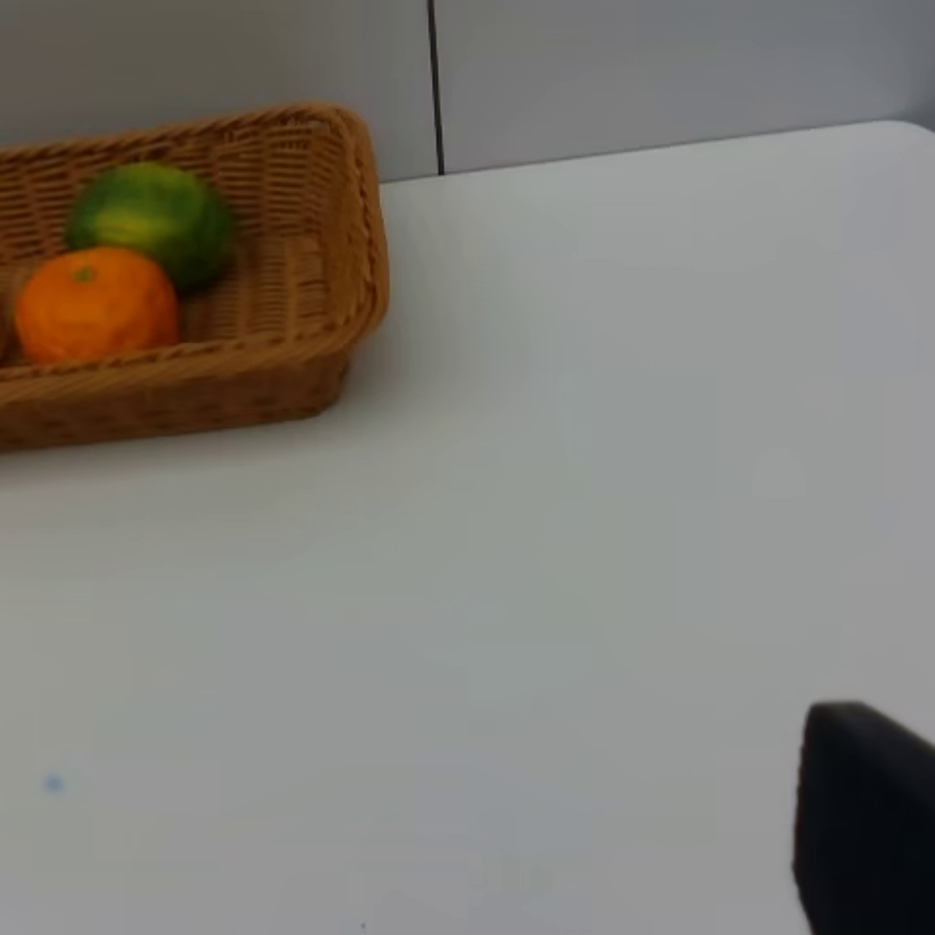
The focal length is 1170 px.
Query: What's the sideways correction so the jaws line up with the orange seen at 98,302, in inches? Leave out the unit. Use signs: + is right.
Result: -4.3
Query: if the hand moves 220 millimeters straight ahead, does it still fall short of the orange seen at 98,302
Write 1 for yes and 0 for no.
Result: 1
